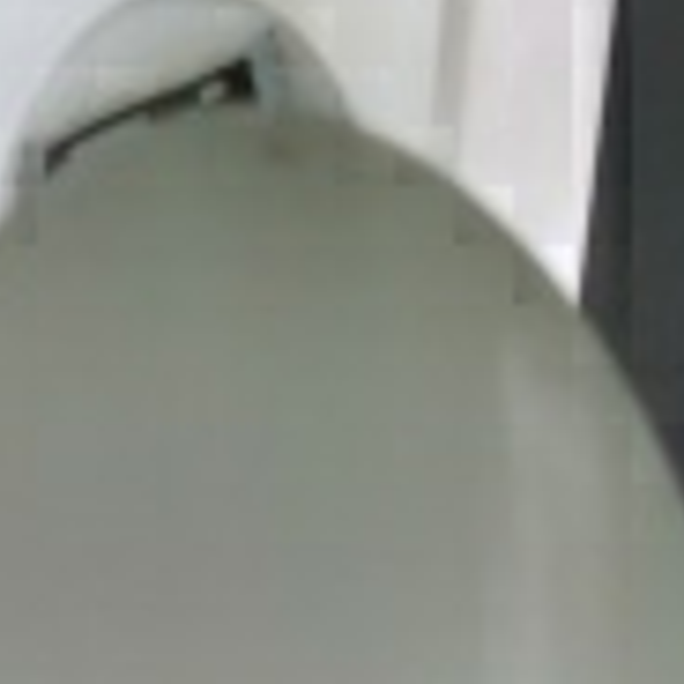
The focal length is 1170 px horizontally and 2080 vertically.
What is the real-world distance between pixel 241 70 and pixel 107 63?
0.014 m

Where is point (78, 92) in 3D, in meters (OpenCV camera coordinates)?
(-0.027, -0.015, 0.120)

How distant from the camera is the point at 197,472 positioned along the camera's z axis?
0.226ft

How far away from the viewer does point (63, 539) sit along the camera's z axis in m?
0.067

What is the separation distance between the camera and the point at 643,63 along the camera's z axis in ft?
0.681

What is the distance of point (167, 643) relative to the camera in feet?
0.215

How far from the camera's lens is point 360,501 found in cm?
7.0

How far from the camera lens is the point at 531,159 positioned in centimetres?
17.4

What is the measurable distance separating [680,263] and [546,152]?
5.2 centimetres

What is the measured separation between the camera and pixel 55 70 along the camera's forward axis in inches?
4.79

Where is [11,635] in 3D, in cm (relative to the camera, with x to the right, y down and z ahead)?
(-1.9, 0.9, 6.5)

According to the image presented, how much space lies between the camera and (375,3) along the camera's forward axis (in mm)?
130

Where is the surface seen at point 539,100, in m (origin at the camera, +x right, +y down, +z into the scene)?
(0.028, -0.020, 0.172)

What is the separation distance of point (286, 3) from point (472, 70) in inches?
1.90

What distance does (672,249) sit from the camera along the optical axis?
216 millimetres
